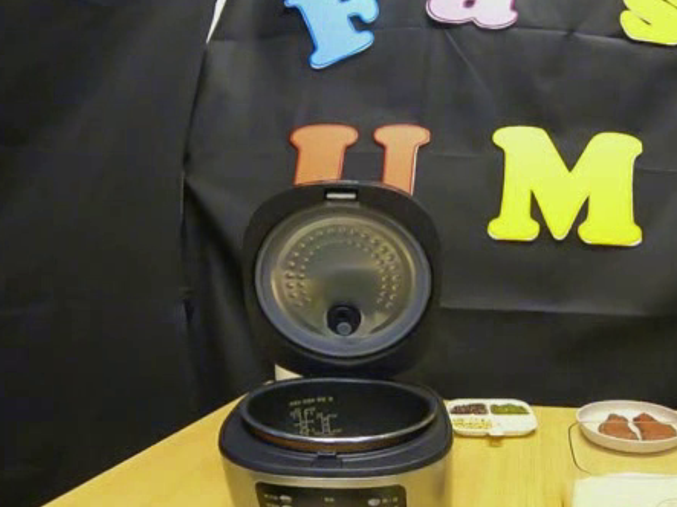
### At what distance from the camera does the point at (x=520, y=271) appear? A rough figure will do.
97 cm

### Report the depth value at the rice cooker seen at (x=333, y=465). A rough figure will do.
35 cm

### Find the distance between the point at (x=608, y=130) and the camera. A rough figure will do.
93 cm

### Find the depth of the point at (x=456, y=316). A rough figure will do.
100 cm

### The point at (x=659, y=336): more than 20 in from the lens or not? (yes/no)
yes

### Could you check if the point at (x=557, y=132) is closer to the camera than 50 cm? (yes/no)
no

